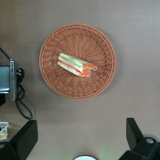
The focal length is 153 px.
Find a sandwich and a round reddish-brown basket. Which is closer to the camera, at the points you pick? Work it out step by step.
Sandwich: pixel (75, 65), depth ≈ 52.0 cm
Round reddish-brown basket: pixel (55, 48), depth ≈ 60.4 cm
Depths: 52.0 < 60.4
Closer: sandwich
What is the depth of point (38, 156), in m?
0.709
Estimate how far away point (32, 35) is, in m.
0.613
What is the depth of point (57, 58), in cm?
61.5
